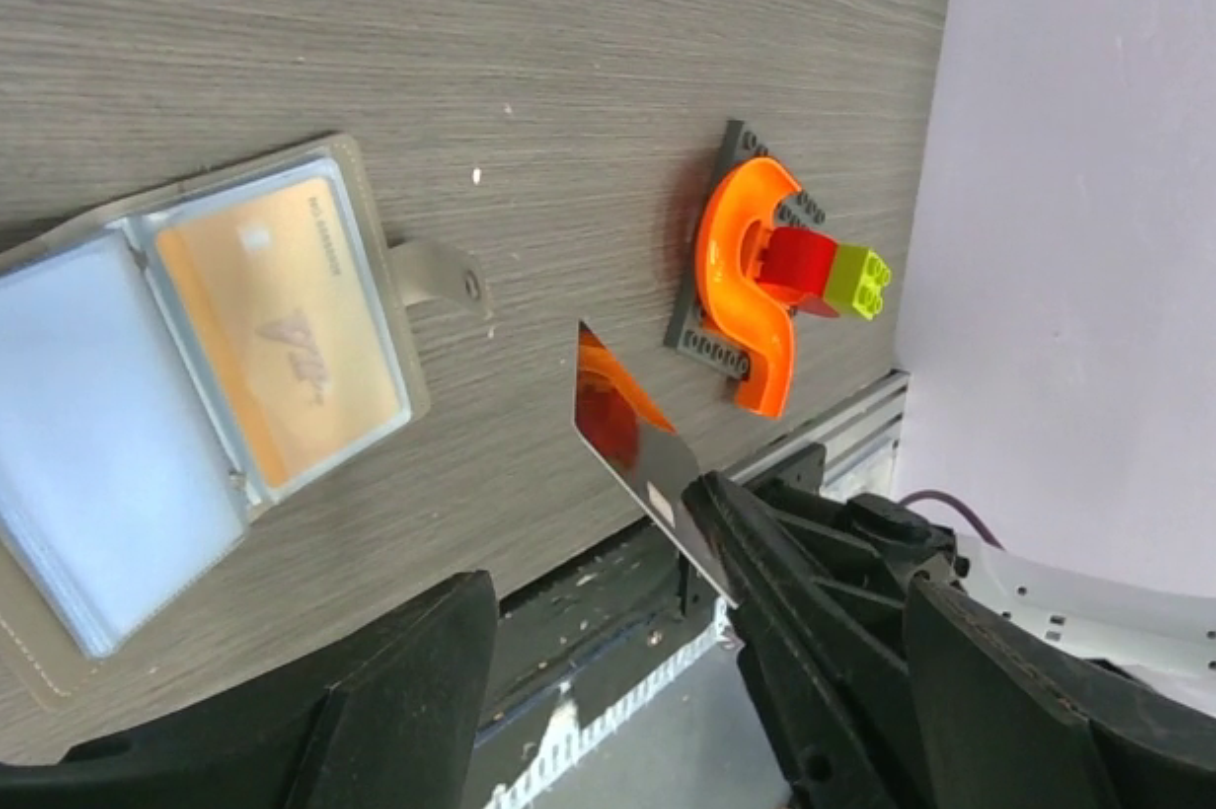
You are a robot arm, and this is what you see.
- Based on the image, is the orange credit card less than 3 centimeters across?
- No
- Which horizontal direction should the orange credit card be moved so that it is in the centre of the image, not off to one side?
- Right
